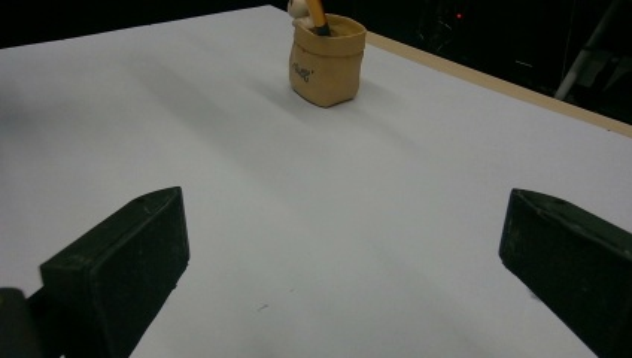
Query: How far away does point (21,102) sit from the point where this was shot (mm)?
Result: 341
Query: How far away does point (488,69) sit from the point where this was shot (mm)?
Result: 1698
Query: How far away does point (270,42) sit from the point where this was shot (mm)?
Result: 505
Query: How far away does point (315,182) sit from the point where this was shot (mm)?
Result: 264
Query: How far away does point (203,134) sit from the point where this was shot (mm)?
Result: 309
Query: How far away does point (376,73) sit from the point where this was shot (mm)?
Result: 429
